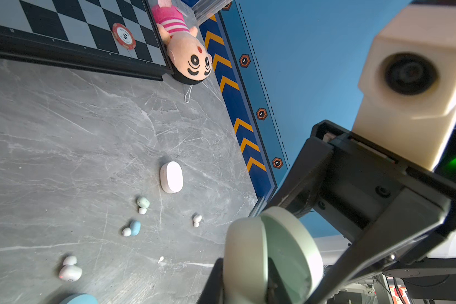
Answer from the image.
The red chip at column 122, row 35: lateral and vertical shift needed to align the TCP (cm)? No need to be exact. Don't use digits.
twenty-one centimetres to the left, then thirteen centimetres up
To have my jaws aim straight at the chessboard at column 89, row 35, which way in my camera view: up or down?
up
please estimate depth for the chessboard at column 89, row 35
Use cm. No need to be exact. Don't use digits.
twenty-eight centimetres
